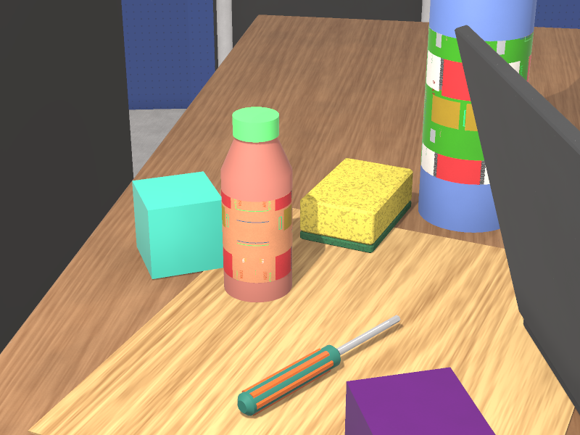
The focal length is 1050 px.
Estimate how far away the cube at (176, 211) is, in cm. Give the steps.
Physical size ≈ 7.4 cm
Endpoints: (172, 175), (185, 273)
Size in pixels = √((185 − 172)² + (273 − 175)²) = 99 px
Depth = focal length × physical size ÷ size in pixels = 1050 × 7.4 ÷ 99 = 78.5 cm
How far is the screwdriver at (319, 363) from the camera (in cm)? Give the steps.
Physical size ≈ 1.4 cm
Endpoints: (313, 352), (325, 373)
Size in pixels = √((325 − 313)² + (373 − 352)²) = 24 px
Depth = focal length × physical size ÷ size in pixels = 1050 × 1.4 ÷ 24 = 61.2 cm
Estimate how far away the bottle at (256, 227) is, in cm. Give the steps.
Physical size ≈ 13.0 cm
Endpoints: (256, 106), (256, 301)
Size in pixels = 301 − 106 = 195 px
Depth = focal length × physical size ÷ size in pixels = 1050 × 13.0 ÷ 195 = 70.0 cm
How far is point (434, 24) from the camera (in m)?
0.756
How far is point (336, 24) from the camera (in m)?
1.340
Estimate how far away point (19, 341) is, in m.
0.661
